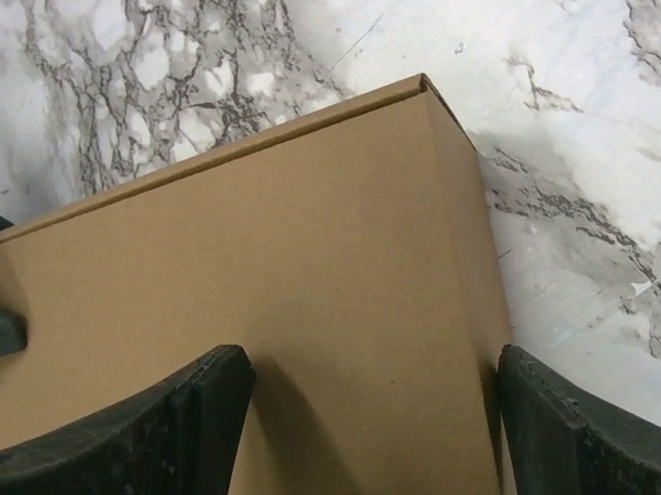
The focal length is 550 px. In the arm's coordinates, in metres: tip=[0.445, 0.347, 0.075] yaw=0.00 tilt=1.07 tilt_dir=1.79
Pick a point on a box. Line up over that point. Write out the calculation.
Box: at (299, 247)
Where the gripper would land: (370, 356)
Error right in the picture: about -0.018 m
Error up in the picture: about 0.031 m
Picture right, in the arm's axes = (cos(yaw), sin(yaw)) = (cos(0.00), sin(0.00)) = (1.000, 0.000)
Picture up, in the arm's axes = (-sin(yaw), cos(yaw)) = (0.000, 1.000)
Move = error right * picture right + error up * picture up = -0.018 * (1.000, 0.000) + 0.031 * (0.000, 1.000) = (-0.018, 0.031) m
New position = tip + move = (0.445, 0.347) + (-0.018, 0.031) = (0.427, 0.378) m
Distance to move = sqrt((-0.018)^2 + 0.031^2) = 0.036 m
Lined up already (within 0.02 m)? 0.036 >= 0.02, so no
